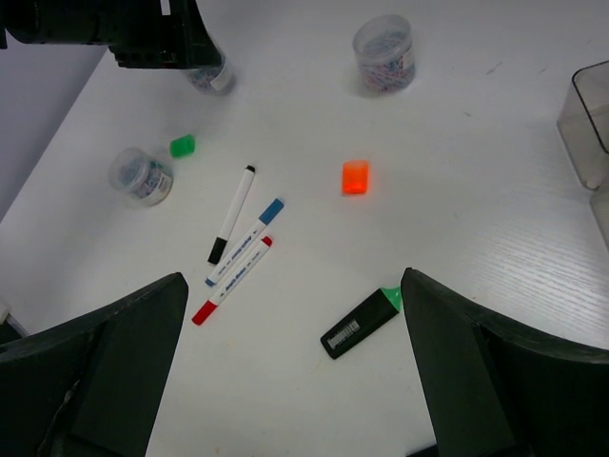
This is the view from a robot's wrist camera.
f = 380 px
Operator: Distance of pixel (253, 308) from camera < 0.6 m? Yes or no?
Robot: yes
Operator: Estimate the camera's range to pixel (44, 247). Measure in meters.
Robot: about 0.563 m
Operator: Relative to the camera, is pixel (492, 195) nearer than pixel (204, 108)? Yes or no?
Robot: yes
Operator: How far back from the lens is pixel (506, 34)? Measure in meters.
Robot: about 0.376 m
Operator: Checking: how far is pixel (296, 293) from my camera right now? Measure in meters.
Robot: about 0.375 m
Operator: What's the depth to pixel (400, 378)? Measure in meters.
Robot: about 0.313 m
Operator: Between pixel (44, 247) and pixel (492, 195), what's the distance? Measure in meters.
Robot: about 0.611 m
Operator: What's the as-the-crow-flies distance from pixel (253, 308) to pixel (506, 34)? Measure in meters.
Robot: about 0.380 m
